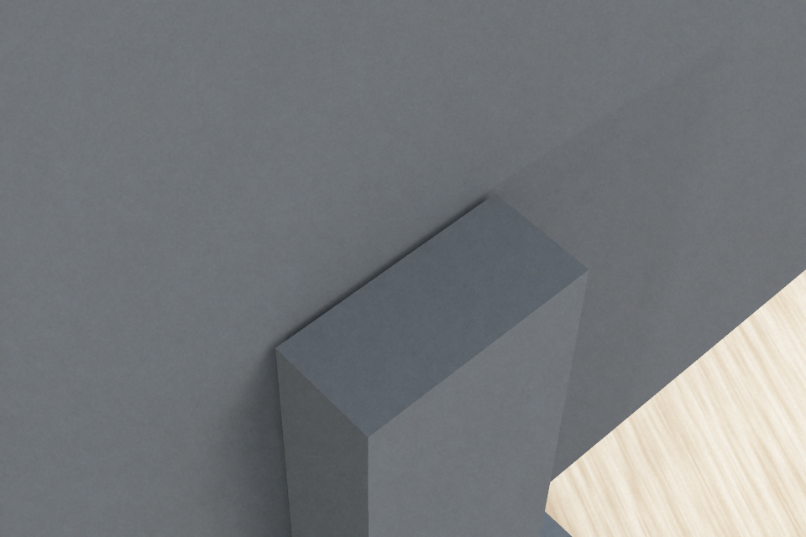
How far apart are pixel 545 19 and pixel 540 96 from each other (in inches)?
0.79

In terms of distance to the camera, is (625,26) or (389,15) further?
(625,26)

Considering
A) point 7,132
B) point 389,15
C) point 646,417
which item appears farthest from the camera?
point 646,417

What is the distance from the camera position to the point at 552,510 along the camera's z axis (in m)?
0.570

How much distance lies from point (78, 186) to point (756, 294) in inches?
11.69

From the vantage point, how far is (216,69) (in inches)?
8.47

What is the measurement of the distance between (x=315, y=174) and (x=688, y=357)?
233 millimetres

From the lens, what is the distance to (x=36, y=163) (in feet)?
0.659

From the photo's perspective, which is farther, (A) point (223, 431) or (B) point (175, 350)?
(A) point (223, 431)

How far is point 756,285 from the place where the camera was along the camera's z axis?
45.9cm

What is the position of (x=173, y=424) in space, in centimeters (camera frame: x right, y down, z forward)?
(-4.0, 2.7, 26.8)

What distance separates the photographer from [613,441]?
589 millimetres

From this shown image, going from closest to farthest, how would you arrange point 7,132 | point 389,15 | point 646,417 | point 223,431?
1. point 7,132
2. point 389,15
3. point 223,431
4. point 646,417

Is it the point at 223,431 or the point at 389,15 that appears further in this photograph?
the point at 223,431

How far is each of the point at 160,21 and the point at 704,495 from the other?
1.373 ft

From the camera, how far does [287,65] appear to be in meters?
0.226

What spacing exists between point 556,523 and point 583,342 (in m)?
0.187

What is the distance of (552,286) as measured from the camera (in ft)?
0.927

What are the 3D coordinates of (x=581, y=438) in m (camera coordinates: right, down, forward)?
(0.050, 0.048, 0.432)

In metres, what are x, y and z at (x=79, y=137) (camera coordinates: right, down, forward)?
(-0.043, -0.018, 0.204)

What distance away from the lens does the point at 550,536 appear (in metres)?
0.552

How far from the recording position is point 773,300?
0.632m

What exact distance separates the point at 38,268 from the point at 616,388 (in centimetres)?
24.1
